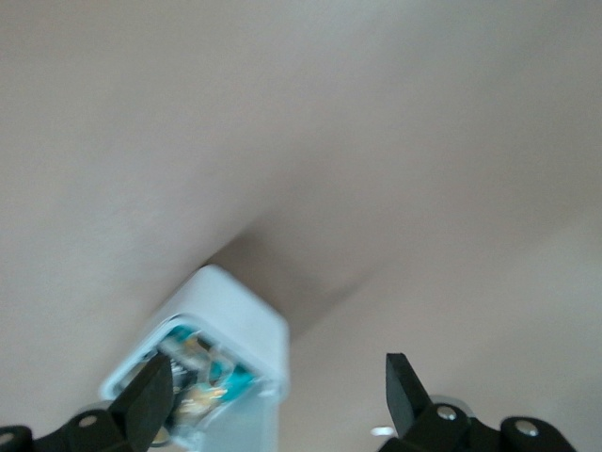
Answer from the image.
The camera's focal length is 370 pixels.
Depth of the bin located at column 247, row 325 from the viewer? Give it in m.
Roughly 0.399 m from the viewpoint.
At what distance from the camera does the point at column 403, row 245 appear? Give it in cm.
Looks like 44.8 cm.
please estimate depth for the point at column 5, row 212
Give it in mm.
429 mm from the camera.
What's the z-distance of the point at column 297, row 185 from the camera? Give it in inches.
Depth: 16.5 in.
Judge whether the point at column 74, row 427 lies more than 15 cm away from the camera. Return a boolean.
false
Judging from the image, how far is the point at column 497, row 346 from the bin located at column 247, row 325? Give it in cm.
Close to 35.7 cm.
